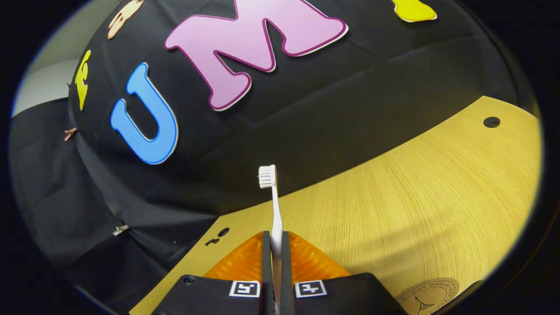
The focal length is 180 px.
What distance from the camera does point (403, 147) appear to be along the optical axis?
0.380m

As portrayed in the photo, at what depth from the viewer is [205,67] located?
351 mm

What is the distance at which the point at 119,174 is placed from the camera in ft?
1.909

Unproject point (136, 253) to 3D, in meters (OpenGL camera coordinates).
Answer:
(-0.742, -0.587, -0.586)

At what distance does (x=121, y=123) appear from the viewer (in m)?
0.439

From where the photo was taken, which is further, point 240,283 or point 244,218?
point 244,218

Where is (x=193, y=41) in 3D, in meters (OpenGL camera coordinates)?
(-0.204, 0.318, -0.312)

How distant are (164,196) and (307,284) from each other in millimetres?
734

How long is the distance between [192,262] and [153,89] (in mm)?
616

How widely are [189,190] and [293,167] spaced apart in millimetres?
382

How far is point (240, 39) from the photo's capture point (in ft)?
1.022

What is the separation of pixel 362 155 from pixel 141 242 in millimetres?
1113

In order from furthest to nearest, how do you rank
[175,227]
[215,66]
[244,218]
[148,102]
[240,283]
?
[175,227], [244,218], [148,102], [215,66], [240,283]

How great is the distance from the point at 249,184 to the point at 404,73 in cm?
55.0

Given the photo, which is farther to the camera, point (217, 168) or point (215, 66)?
point (217, 168)

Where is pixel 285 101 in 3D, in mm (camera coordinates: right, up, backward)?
(14, 143, -386)

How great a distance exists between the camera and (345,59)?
1.041 ft

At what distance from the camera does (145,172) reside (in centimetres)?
55.0

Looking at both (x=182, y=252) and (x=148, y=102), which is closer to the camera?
(x=148, y=102)

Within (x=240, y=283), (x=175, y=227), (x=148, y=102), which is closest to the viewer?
(x=240, y=283)

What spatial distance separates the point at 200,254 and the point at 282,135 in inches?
19.71

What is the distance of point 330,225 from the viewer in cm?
32.3

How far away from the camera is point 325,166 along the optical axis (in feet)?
1.535
